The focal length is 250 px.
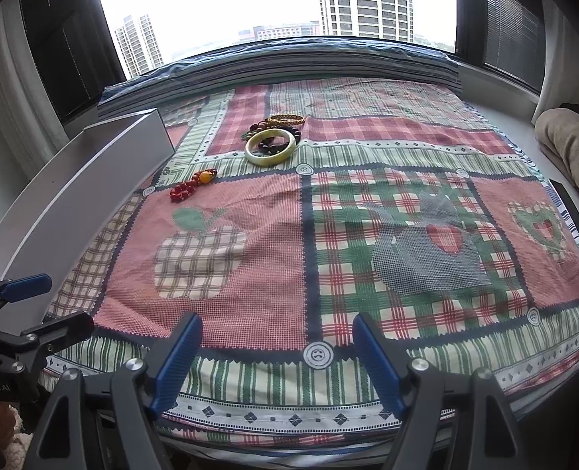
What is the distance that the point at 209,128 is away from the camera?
18.16 inches

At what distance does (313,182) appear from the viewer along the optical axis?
30.6 cm

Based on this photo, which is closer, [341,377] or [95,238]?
[341,377]

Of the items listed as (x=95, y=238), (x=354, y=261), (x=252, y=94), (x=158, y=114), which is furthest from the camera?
(x=252, y=94)

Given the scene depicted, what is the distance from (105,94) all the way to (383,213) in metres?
0.971

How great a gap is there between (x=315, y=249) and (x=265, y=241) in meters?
0.052

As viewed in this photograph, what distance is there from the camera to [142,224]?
296mm

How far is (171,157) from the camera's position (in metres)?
0.405

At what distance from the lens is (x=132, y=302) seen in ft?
0.712

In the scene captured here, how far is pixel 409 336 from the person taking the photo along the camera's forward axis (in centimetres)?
17.1

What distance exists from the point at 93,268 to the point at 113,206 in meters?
0.108

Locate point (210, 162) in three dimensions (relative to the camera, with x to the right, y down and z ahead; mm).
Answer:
(-125, -118, 367)

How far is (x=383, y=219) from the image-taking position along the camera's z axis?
0.252 m

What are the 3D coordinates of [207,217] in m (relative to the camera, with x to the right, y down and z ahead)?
(-0.099, -0.023, 0.289)

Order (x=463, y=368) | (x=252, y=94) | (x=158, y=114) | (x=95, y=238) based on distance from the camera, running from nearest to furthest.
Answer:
(x=463, y=368) < (x=95, y=238) < (x=158, y=114) < (x=252, y=94)

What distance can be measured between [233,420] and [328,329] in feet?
0.348

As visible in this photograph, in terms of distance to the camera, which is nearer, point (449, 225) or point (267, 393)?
point (267, 393)

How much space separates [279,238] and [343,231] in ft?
0.221

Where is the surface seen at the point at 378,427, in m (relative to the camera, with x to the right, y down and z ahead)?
(0.066, 0.134, 0.125)

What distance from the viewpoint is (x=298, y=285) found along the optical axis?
0.717 ft

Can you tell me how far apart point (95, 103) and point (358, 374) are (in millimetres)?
1137

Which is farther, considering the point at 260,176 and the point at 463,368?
the point at 260,176

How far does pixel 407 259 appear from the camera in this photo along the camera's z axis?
217 mm
